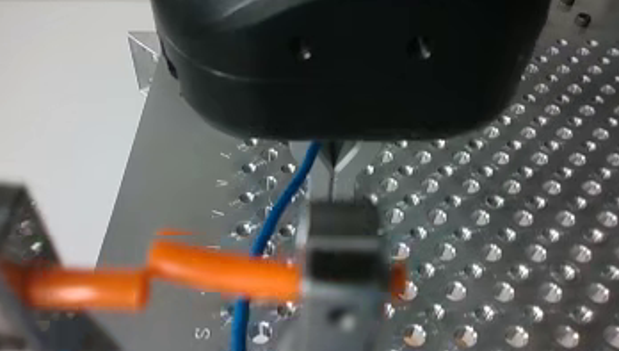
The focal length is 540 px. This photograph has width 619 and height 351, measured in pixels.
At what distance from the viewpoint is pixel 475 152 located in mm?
288

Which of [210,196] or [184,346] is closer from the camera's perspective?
[184,346]

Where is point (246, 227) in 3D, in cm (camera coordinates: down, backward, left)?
(2.4, -24.9, 2.9)

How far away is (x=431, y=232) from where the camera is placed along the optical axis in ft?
0.82

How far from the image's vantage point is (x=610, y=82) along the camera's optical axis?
13.23 inches

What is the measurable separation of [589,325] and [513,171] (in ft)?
0.28

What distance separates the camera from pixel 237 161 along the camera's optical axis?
0.28 m

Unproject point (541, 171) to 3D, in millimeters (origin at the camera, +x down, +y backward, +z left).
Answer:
(-2, -280, -118)

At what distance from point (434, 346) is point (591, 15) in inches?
11.62

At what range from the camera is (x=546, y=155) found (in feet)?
0.95

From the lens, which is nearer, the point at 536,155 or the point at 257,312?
the point at 257,312

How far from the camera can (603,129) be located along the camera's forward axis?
1.002ft

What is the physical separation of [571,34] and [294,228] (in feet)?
0.83

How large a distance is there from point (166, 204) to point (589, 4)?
1.107 ft

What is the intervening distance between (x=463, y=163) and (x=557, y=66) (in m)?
0.12

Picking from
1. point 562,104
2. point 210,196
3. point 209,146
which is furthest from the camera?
point 562,104

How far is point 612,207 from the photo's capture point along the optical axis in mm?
265

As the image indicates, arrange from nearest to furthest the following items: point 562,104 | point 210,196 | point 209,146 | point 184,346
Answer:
1. point 184,346
2. point 210,196
3. point 209,146
4. point 562,104

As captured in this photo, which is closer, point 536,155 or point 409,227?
point 409,227

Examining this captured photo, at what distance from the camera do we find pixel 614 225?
0.26 m

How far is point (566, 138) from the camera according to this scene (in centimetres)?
30.4

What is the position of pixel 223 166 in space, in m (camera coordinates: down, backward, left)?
(-0.005, -0.275, 0.044)

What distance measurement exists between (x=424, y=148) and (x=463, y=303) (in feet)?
0.30
